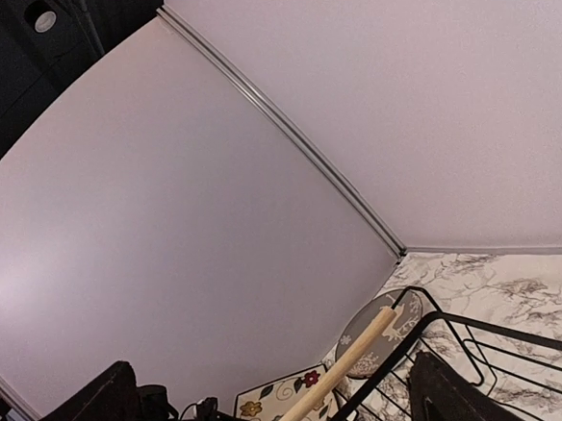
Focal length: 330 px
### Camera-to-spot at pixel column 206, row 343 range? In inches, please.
29.1 inches

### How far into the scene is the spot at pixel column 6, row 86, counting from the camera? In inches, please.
87.2 inches

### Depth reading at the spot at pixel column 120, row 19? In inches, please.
118.2 inches

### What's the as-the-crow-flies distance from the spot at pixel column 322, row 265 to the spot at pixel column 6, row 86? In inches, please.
129.4 inches

